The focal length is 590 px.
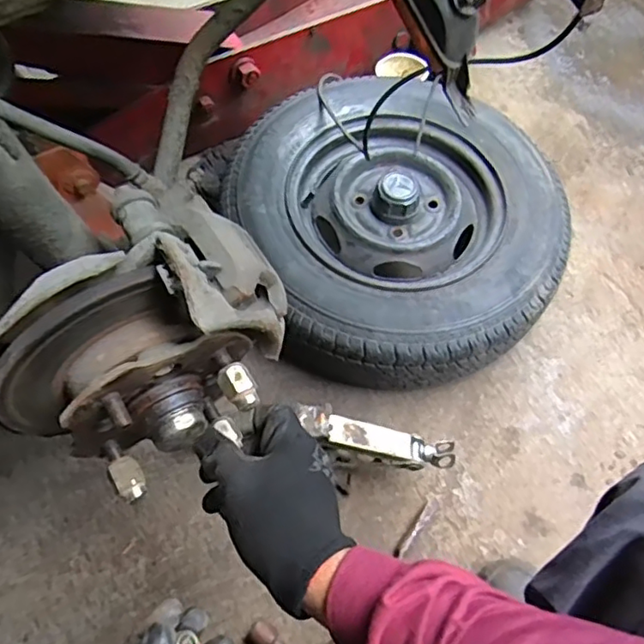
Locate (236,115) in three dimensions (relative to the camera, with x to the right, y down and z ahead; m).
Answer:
(-0.151, -0.366, 1.046)

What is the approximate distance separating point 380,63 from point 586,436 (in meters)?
0.759

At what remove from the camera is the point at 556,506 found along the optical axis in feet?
2.676

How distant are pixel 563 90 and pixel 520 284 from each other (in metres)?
0.634

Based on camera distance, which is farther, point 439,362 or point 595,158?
point 595,158

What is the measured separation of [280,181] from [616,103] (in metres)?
0.787

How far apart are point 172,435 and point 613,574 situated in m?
0.296

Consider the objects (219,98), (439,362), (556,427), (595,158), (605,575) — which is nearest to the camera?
(605,575)

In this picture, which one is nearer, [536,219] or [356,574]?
[356,574]

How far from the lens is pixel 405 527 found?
31.28 inches

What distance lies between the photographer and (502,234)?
2.808 feet

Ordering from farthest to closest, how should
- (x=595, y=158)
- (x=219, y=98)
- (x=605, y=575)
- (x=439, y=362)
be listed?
(x=595, y=158) → (x=219, y=98) → (x=439, y=362) → (x=605, y=575)

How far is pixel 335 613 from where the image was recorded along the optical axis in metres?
0.373

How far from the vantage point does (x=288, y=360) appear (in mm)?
905

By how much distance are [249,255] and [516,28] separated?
1192 millimetres

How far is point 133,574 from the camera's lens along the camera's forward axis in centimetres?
75.9

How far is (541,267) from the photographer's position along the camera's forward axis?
81.8 cm

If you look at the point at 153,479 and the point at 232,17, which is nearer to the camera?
the point at 232,17

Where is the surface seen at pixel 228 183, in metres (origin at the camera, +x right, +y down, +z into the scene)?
(-0.140, -0.209, 0.890)

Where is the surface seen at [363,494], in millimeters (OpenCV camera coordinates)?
(58, 241, 816)

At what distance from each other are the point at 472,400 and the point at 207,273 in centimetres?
61.0

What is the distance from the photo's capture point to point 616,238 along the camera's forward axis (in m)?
1.045

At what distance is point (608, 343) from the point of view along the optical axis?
0.942 meters
